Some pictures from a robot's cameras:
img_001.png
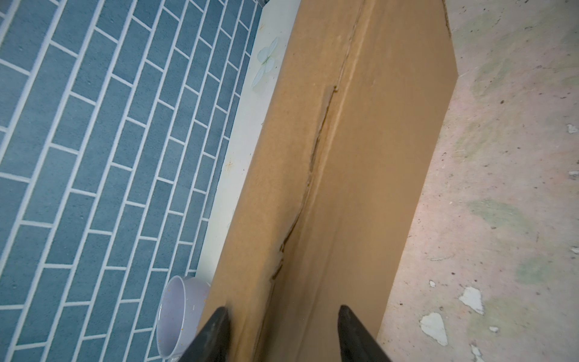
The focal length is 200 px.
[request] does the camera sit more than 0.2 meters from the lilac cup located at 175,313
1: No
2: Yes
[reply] 2
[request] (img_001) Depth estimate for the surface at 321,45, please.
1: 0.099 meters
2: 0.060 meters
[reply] 1
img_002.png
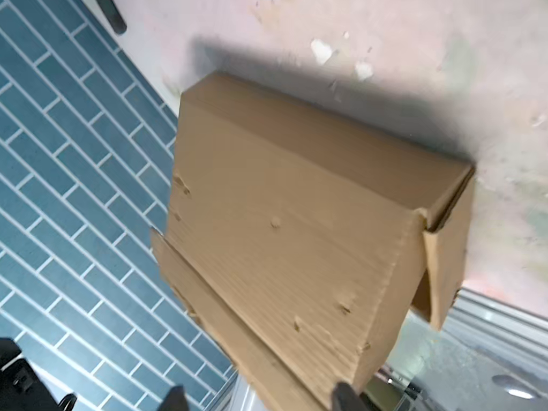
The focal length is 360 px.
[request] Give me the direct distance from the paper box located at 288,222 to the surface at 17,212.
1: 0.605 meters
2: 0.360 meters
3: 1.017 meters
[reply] 1
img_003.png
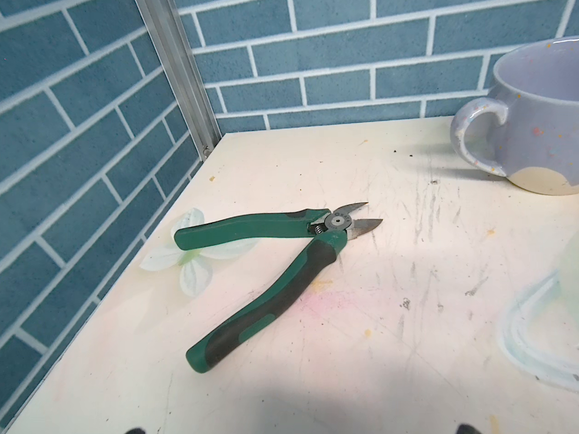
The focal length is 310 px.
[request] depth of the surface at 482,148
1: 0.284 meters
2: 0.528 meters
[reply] 1
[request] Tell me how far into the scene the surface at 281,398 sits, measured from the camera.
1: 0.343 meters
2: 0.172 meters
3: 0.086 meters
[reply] 2
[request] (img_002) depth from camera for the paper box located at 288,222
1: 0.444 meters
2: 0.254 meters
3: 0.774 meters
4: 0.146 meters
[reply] 2
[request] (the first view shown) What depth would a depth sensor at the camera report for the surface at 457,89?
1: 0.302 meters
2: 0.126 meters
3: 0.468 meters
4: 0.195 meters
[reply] 4
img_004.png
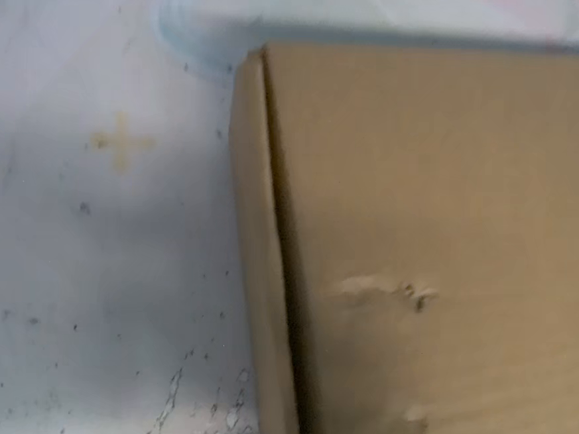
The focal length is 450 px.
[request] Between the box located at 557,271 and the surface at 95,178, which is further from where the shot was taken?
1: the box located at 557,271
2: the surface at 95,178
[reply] 2
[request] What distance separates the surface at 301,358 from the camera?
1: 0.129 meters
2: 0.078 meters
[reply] 1
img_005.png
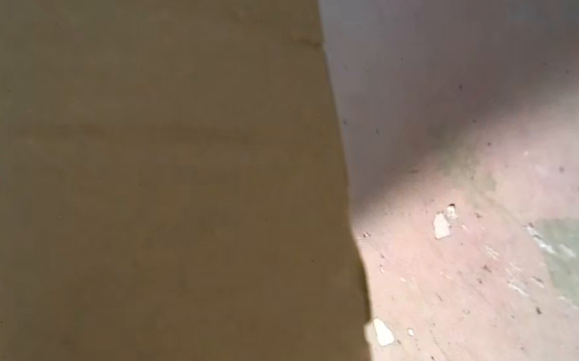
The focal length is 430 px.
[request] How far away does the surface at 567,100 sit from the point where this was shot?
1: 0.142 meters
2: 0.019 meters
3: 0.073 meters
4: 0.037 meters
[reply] 1
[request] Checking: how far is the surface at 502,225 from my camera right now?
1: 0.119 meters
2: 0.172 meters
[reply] 2
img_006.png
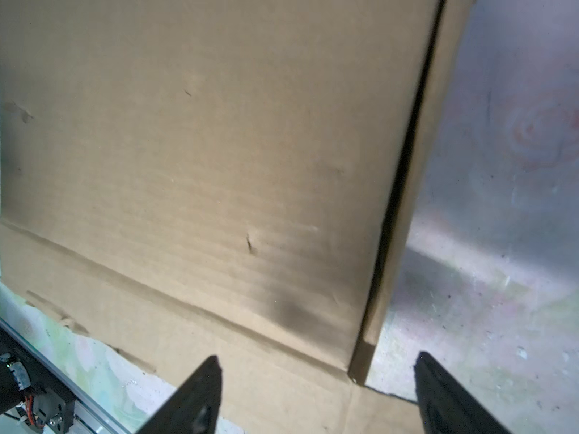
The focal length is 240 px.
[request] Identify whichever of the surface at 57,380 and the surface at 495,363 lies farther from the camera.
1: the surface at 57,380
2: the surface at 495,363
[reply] 1
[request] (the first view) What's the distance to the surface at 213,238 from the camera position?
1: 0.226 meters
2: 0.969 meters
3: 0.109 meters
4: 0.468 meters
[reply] 4
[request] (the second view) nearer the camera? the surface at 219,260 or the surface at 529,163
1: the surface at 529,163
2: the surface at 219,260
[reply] 1
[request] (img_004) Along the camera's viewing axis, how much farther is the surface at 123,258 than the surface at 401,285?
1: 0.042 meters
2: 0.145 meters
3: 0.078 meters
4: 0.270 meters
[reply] 1
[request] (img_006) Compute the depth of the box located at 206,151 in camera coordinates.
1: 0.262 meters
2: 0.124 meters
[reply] 2
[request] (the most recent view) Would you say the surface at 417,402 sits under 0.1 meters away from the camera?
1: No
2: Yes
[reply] 1
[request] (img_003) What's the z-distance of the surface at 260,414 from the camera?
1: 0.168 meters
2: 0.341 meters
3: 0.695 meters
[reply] 1
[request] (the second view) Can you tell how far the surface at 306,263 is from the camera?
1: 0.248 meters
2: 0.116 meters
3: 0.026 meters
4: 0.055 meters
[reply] 1
